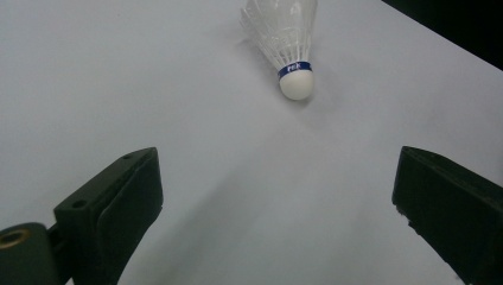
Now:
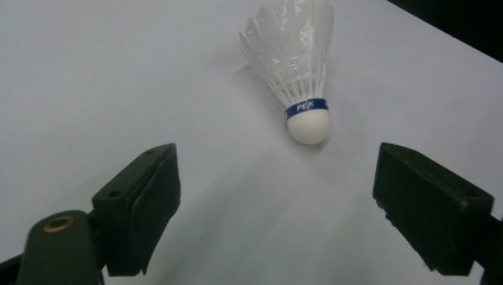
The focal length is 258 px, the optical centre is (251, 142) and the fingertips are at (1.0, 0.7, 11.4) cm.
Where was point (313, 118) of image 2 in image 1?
[300, 77]
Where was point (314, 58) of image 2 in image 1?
[301, 30]
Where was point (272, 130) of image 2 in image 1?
[267, 89]
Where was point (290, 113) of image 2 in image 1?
[281, 74]
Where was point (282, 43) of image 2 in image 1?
[276, 17]
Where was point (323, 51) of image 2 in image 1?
[308, 25]
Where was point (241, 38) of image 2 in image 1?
[242, 14]
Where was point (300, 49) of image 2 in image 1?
[290, 22]
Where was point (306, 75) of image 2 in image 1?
[295, 43]
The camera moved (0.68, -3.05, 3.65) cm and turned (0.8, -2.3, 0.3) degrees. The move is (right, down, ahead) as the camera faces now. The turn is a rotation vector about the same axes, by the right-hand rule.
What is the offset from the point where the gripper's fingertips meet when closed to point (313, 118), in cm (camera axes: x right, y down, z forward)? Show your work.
In image 1: (300, 77)
Lens distortion: small
Corrected for the turn = (300, 77) rotated by (-0.8, 2.3, -0.3) degrees = (310, 80)
Parallax in y = 80 - 118 = -38 px
Pixels from centre = 80 - 142 = -62 px
Depth = (focal length * move down - pixels from centre * move ahead) / parallax = (258 * (-3.05) - (-62) * 3.65) / (-38) = (-786.9 - (-226.3)) / (-38) = -560.6 / (-38) = 14.8 cm
Right of the camera = (x - centre x) * depth / focal length = (313 - 251) * 14.8 / 258 = 3.6 cm
Down from the camera = (y - centre y) * depth / focal length = (118 - 142) * 14.8 / 258 = -1.4 cm
From the fingertips = (right, down, depth) - fingertips = (3.6, -1.4, 14.8) - (1.0, 0.7, 11.4) = (2.6, -2.1, 3.4) cm
Between the fingers? no
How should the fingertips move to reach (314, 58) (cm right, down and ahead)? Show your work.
In image 1: (301, 30)
Lens distortion: small
Corrected for the turn = (301, 30) rotated by (-0.8, 2.3, -0.3) degrees = (311, 33)
Parallax in y = 33 - 58 = -25 px
Pixels from centre = 33 - 142 = -109 px
Depth = (focal length * move down - pixels from centre * move ahead) / parallax = (258 * (-3.05) - (-109) * 3.65) / (-25) = (-786.9 - (-397.85)) / (-25) = -389.05 / (-25) = 15.6 cm
Right of the camera = (x - centre x) * depth / focal length = (314 - 251) * 15.6 / 258 = 3.8 cm
Down from the camera = (y - centre y) * depth / focal length = (58 - 142) * 15.6 / 258 = -5.1 cm
From the fingertips = (right, down, depth) - fingertips = (3.8, -5.1, 15.6) - (1.0, 0.7, 11.4) = (2.8, -5.8, 4.2) cm
Between the fingers? no
